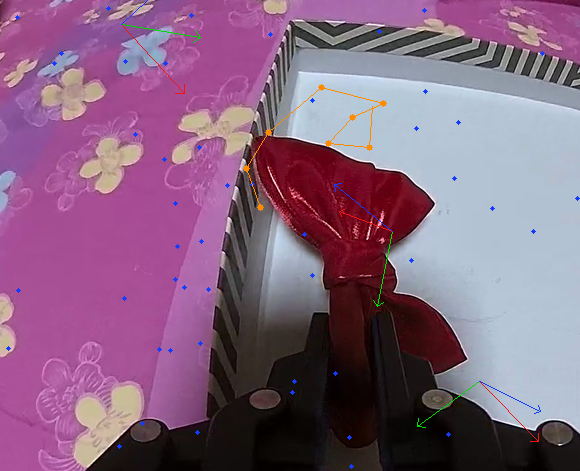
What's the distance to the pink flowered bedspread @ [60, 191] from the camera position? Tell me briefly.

Estimated at 18.8 cm.

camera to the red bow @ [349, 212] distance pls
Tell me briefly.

Around 12.9 cm.

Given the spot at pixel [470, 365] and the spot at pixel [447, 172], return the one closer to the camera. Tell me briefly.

The spot at pixel [470, 365].

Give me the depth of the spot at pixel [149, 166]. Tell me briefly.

Looks like 19.2 cm.

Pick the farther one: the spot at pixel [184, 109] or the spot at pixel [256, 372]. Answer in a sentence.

It's the spot at pixel [184, 109].

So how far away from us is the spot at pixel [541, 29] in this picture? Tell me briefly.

26.3 cm, roughly.

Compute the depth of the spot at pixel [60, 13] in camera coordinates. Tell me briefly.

Approximately 31.0 cm.

